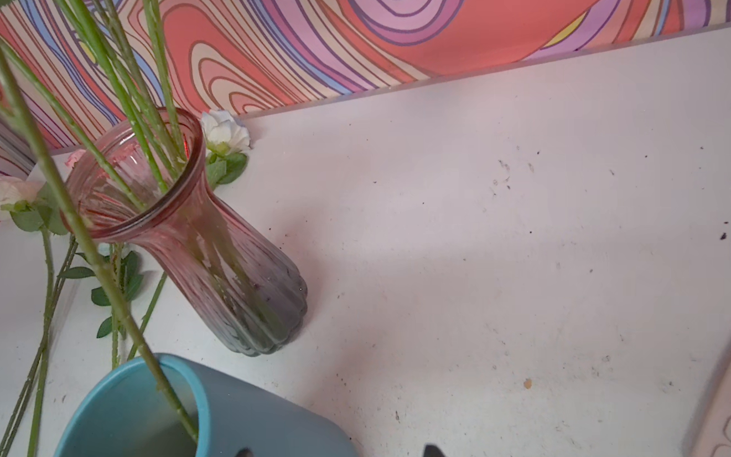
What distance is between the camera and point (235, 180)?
53.0 cm

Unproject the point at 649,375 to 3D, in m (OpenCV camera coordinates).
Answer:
(0.218, 0.108, 0.301)

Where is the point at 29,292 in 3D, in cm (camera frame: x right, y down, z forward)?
(-48.8, 8.6, 49.3)

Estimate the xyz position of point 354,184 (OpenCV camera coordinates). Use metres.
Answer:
(-0.016, -0.051, 0.478)

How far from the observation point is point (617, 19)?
0.518 m

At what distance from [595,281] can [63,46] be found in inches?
30.34

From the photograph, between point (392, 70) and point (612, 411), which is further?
point (392, 70)

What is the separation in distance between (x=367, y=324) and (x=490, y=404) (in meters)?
0.126

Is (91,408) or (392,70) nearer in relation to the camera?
(91,408)

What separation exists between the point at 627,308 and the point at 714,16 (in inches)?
16.10

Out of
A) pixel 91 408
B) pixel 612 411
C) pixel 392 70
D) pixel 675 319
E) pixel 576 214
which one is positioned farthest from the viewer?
pixel 392 70

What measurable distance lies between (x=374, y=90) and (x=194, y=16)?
0.906ft

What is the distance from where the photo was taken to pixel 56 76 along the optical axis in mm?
593

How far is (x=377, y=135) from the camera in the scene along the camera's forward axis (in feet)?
1.701

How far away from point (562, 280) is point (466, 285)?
0.083m

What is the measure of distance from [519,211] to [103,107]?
2.276 feet

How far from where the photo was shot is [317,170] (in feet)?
1.658

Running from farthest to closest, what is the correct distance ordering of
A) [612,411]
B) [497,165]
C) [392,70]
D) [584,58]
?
[392,70] > [584,58] > [497,165] > [612,411]

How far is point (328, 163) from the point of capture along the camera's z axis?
0.510 metres

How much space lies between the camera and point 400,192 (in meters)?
0.454

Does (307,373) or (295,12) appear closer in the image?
(307,373)

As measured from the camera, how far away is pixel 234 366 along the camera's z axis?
37.1 centimetres

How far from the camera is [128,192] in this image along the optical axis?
24.9 centimetres
